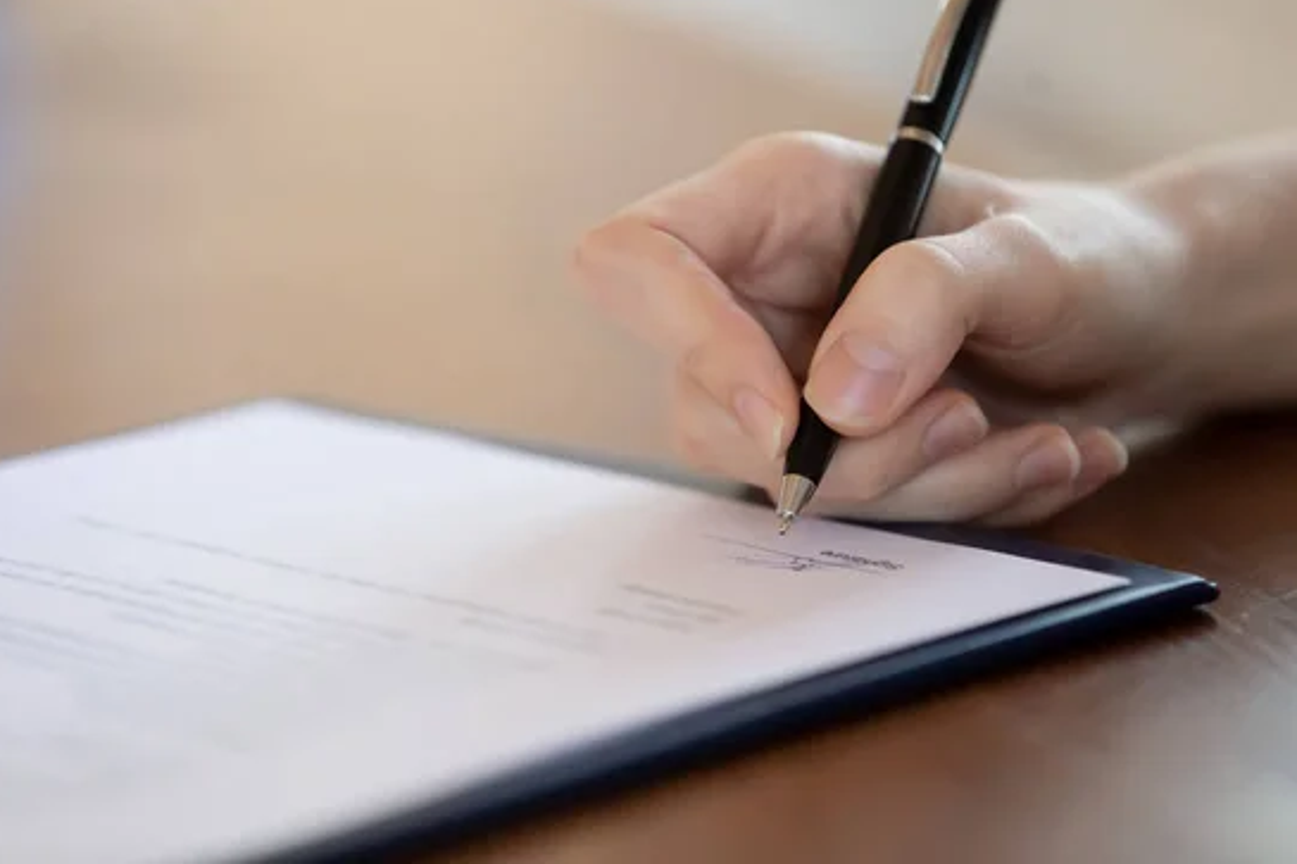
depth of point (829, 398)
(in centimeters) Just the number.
48.4

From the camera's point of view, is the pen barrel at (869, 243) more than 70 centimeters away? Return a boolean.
false

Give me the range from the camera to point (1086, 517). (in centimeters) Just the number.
52.0

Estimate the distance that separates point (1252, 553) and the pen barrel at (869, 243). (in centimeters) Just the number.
9.6

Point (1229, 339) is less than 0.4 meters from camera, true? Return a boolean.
false

